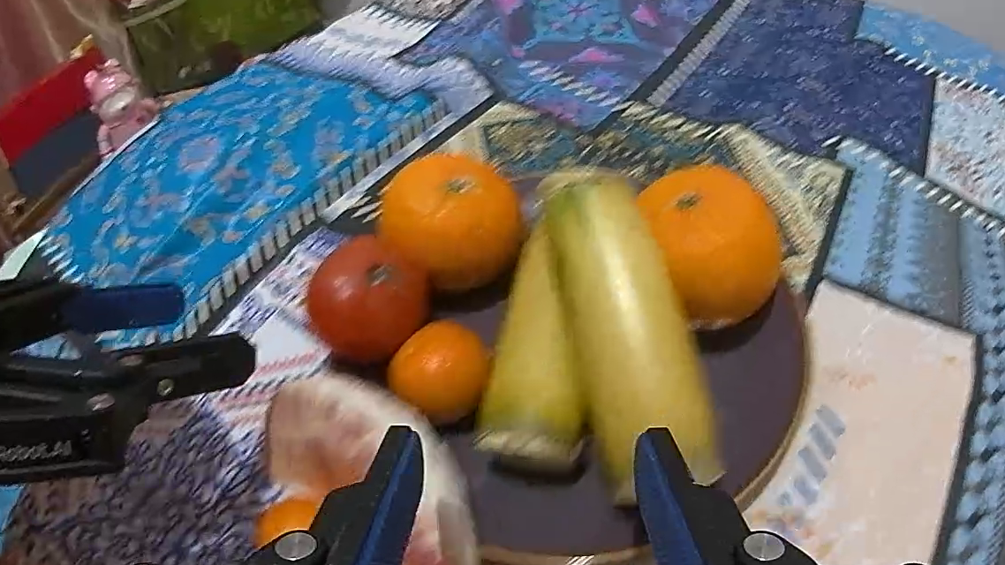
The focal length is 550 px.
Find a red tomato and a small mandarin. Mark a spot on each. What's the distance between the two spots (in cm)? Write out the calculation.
Red tomato: at (366, 297), depth ≈ 18.8 cm
Small mandarin: at (438, 368), depth ≈ 18.8 cm
Difference across the image ≈ 3.6 cm
Depth difference = 18.8 - 18.8 = 0.0 cm
Straight-line distance = √(difference across the image² + depth difference²) = √(3.6² + 0.0²) = 3.6 cm
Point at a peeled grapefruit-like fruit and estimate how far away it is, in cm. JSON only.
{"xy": [354, 433], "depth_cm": 15.8}
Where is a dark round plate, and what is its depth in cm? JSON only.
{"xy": [770, 362], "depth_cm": 19.6}
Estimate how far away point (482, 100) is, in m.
0.354
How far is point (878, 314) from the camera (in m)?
0.225
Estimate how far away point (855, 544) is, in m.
0.158
